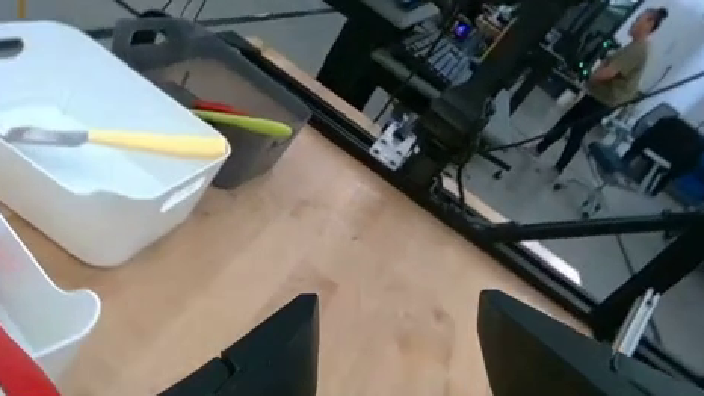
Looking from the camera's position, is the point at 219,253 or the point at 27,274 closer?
the point at 27,274

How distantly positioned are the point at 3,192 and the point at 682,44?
15.647 ft

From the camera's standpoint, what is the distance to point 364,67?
3.424 feet

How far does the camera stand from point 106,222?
0.330 m

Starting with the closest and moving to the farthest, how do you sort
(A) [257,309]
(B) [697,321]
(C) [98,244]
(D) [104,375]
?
(D) [104,375], (C) [98,244], (A) [257,309], (B) [697,321]

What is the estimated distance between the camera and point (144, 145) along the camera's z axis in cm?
42.8

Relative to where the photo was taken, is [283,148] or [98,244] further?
[283,148]

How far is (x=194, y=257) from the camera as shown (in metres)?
0.416

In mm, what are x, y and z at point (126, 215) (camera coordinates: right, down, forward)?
(-153, 12, 330)

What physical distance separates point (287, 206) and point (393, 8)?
693 millimetres

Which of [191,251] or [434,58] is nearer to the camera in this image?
[191,251]

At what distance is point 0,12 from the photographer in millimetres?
2054

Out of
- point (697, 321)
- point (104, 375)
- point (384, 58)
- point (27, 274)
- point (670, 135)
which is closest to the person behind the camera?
point (27, 274)

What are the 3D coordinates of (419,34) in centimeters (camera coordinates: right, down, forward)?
(14.8, -36.0, 109.8)

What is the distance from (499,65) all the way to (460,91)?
60 millimetres

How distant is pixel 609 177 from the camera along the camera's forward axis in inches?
160.71

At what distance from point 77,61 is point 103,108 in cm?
4.4

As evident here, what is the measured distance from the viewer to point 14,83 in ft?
1.367

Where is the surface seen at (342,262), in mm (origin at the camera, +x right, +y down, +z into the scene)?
(-11, 69, 522)

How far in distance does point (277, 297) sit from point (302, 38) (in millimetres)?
3376

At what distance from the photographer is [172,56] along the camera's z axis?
613mm

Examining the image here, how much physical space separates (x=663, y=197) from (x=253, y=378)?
4.730m

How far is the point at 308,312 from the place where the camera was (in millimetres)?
93
